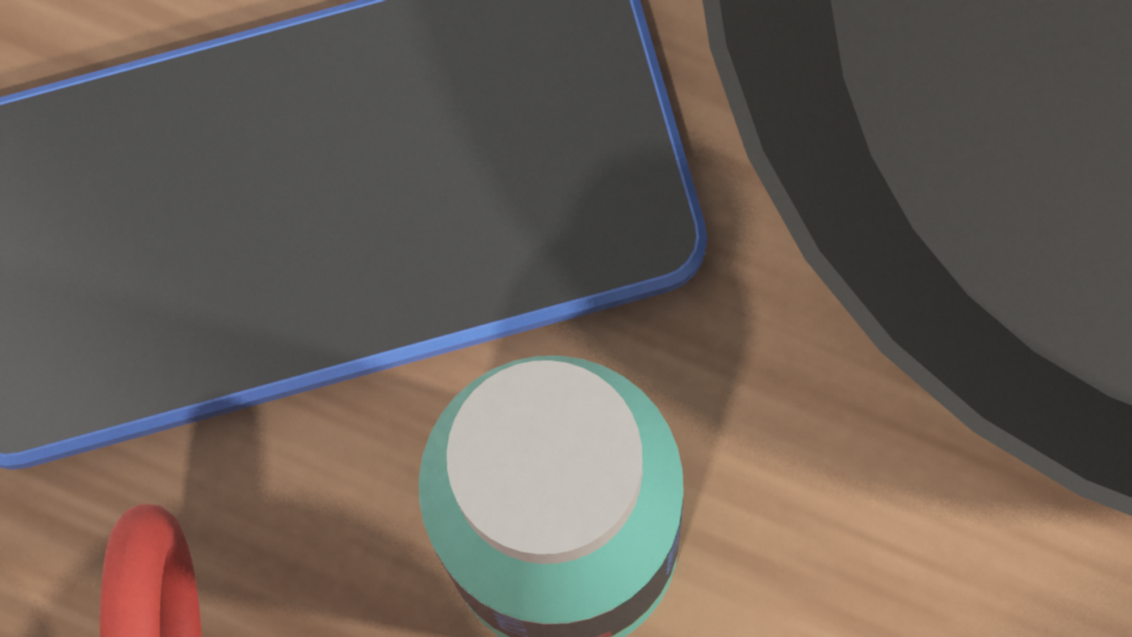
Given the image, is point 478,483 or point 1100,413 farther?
point 1100,413

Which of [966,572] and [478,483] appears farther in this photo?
[966,572]

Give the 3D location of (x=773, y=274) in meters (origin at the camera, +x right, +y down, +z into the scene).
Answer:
(0.039, -0.008, 0.575)

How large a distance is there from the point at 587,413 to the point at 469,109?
0.405ft

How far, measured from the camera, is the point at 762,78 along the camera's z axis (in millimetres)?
544

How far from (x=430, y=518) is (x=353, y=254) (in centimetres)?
9.1

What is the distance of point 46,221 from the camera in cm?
57.2

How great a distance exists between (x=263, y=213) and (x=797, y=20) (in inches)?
4.19

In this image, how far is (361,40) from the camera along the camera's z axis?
1.893 feet

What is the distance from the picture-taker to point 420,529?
1.860 feet

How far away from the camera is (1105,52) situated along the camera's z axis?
577mm

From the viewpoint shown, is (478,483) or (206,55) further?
(206,55)

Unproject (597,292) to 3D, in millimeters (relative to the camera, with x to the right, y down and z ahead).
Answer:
(6, -5, 566)

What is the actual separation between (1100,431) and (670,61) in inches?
4.33

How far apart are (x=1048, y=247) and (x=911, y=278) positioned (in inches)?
1.30

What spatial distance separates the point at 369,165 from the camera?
1.877 feet

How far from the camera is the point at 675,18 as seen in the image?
58.5 centimetres

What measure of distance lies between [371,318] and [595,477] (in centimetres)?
11.4

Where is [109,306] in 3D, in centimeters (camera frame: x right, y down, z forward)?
(-8.6, -0.2, 56.8)

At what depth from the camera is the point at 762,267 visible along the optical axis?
575 millimetres

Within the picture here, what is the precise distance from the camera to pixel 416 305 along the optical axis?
1.860ft
